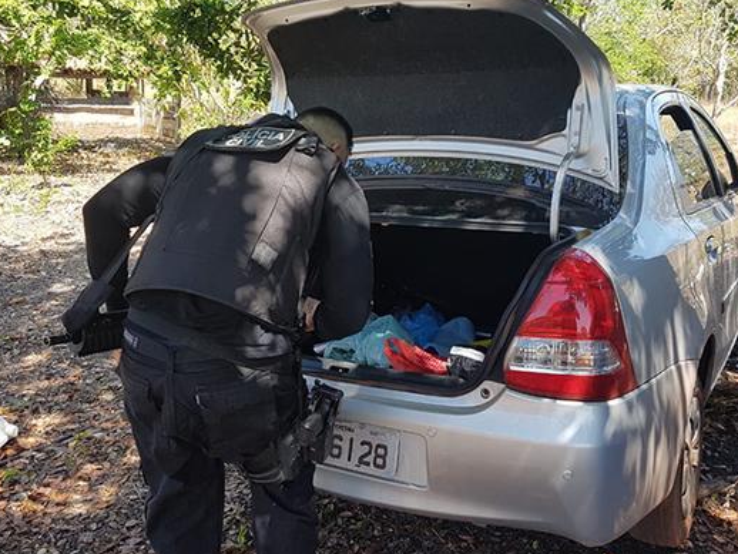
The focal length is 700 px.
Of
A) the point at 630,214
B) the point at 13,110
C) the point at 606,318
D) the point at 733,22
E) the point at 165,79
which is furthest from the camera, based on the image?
the point at 13,110

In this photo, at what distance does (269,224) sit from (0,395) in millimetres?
2931

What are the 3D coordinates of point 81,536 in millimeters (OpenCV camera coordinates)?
(-1117, 1008, 2796)

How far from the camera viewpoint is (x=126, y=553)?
2687 mm

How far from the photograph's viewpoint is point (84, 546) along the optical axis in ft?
9.00

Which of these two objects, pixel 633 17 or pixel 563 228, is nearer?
pixel 563 228

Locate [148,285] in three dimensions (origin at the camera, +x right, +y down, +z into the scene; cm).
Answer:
(-58, 2, 187)

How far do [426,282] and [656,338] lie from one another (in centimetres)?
138

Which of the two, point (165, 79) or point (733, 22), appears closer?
point (733, 22)

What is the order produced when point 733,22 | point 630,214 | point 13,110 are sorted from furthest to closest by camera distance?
1. point 13,110
2. point 733,22
3. point 630,214

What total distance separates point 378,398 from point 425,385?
0.50ft

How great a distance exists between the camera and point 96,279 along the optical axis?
2.37 metres

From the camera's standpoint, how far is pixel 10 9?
35.6 feet

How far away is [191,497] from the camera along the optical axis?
6.91 feet

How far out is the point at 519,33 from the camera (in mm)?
2479

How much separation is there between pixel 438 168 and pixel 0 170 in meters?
12.9

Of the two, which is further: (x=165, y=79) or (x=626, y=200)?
(x=165, y=79)

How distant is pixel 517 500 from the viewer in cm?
194

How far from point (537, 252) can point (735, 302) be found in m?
1.15

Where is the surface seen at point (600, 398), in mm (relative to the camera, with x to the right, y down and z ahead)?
(631, 329, 1898)

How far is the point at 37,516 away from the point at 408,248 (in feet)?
6.26

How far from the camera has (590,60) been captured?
2.41 metres

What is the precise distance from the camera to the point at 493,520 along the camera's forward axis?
2011 mm
